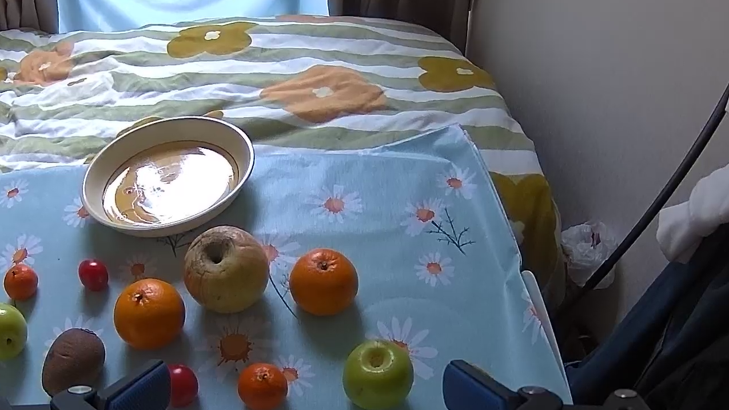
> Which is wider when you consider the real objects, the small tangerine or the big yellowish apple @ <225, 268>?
the big yellowish apple
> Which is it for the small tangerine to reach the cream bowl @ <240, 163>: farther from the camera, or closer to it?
farther
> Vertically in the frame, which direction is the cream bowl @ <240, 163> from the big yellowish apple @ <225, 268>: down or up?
up
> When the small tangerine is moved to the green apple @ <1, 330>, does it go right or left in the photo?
left
